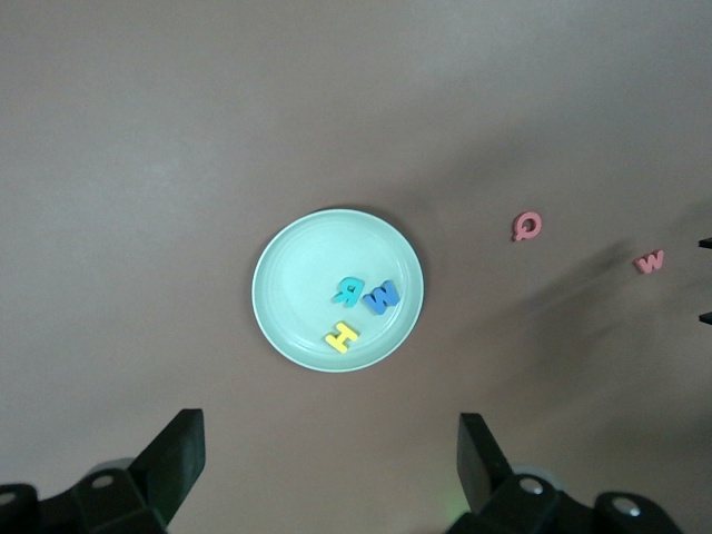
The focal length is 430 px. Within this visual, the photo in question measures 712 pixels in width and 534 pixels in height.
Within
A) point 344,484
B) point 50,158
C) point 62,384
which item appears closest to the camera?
point 50,158

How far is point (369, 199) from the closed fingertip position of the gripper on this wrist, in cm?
36.9

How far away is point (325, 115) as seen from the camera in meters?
0.470

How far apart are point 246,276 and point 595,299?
1.503ft

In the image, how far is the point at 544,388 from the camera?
23.87 inches

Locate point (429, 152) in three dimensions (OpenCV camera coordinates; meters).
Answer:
(0.081, -0.137, 0.496)

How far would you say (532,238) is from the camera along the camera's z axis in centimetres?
54.2

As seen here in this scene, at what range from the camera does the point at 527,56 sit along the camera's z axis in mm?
481

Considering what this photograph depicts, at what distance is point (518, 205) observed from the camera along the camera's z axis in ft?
1.731

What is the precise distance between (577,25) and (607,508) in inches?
21.30

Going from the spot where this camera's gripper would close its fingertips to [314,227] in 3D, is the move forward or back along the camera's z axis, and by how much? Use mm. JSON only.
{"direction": "forward", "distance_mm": 330}

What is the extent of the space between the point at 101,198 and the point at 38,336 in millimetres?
182

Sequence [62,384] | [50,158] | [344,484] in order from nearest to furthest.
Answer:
1. [50,158]
2. [62,384]
3. [344,484]

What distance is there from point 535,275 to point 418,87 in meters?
0.276

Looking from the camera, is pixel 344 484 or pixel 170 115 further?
pixel 344 484

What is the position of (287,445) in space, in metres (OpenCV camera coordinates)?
(-0.096, 0.233, 0.577)

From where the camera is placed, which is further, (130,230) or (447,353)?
(447,353)

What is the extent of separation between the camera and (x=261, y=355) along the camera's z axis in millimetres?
537

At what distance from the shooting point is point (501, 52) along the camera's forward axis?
477 millimetres

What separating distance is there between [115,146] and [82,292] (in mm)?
169

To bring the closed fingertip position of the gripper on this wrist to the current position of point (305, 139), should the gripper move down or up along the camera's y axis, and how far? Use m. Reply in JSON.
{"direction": "up", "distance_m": 0.208}

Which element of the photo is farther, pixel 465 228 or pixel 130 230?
pixel 465 228

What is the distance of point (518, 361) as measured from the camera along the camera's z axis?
58.9cm

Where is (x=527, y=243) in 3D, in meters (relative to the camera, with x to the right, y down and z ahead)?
(0.212, -0.036, 0.543)

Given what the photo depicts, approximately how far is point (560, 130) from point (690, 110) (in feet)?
0.559

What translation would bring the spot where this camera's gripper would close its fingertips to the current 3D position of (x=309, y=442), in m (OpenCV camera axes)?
(-0.057, 0.168, 0.416)

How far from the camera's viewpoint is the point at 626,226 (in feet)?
1.820
